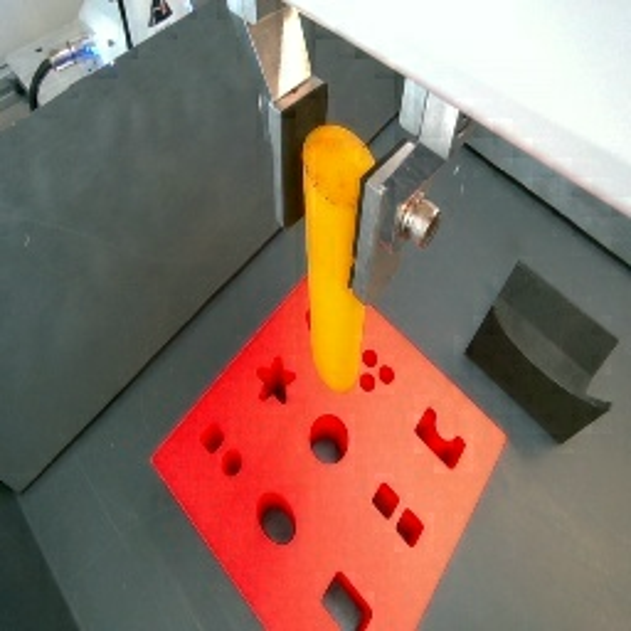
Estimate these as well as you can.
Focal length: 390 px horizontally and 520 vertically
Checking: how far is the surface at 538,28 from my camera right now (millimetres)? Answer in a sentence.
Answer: The distance between the lens and the surface at 538,28 is 60 millimetres.
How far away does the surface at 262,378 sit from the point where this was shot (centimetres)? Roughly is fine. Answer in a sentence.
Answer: The depth of the surface at 262,378 is 38 centimetres.
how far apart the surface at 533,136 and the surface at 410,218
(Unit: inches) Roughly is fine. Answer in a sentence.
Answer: Measured point to point, the surface at 533,136 and the surface at 410,218 are 2 inches apart.
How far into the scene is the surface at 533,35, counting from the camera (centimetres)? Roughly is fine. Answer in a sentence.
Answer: The depth of the surface at 533,35 is 6 centimetres.
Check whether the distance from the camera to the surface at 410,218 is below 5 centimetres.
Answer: No.
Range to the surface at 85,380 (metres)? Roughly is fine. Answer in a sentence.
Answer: The estimated depth of the surface at 85,380 from the camera is 0.39 metres.
